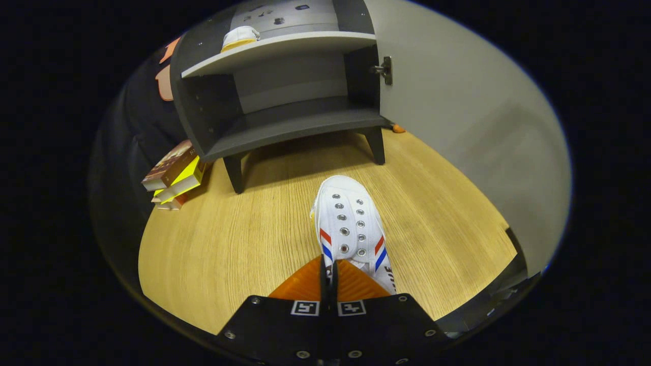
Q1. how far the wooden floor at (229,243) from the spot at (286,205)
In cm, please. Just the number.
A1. 13.2

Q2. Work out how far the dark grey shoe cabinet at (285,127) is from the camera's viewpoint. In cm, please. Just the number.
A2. 26.6

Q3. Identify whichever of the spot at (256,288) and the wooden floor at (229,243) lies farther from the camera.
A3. wooden floor at (229,243)

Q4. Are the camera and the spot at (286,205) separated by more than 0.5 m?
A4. No

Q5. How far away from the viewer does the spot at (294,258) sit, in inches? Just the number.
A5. 8.6

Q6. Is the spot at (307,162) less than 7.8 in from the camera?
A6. No

